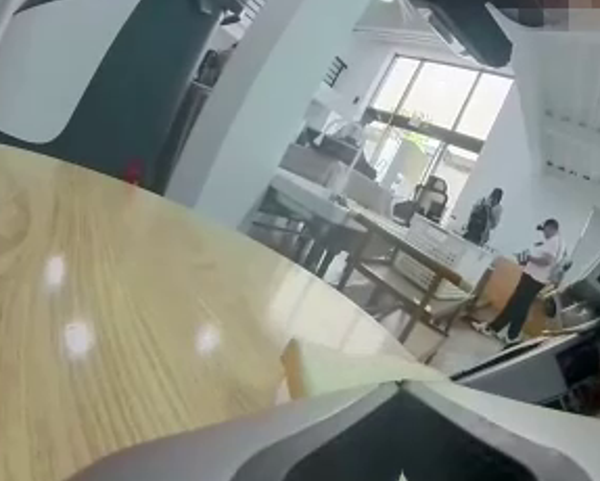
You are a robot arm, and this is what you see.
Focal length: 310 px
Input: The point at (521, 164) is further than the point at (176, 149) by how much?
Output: 2345 mm.
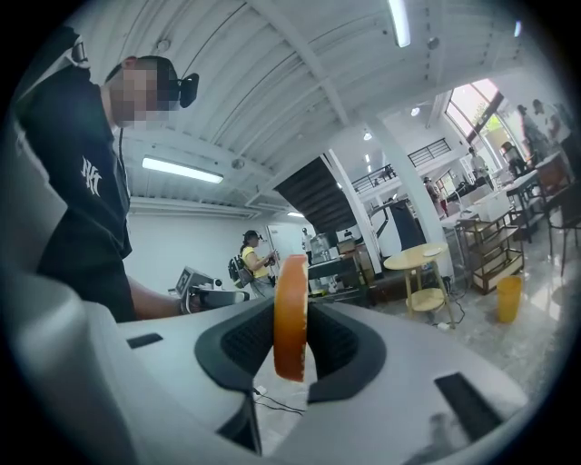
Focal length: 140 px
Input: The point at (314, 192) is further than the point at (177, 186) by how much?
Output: 1109 mm.
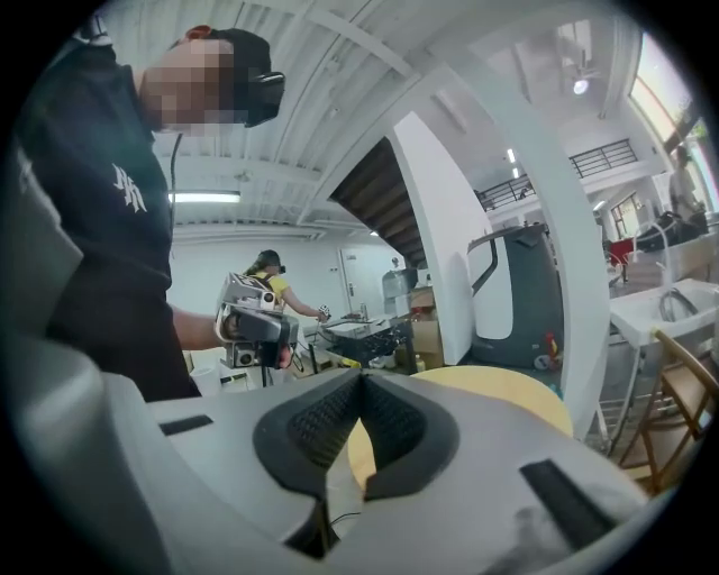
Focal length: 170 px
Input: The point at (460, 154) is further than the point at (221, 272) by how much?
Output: 1253 mm.
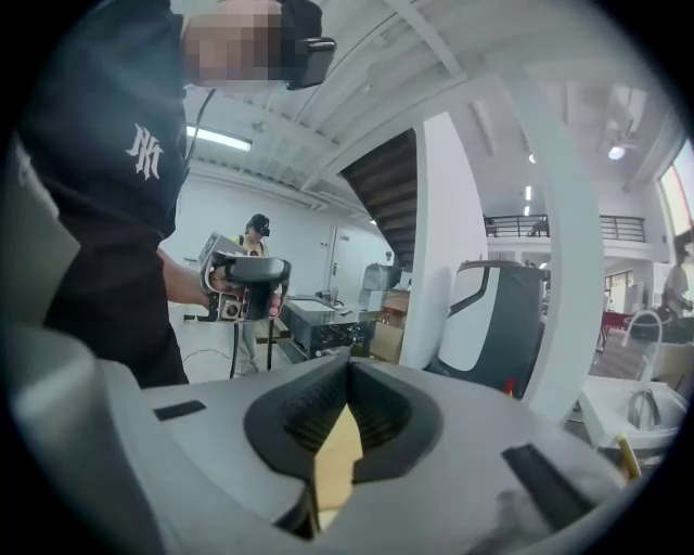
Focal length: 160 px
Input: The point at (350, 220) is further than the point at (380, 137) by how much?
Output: 2719 mm.
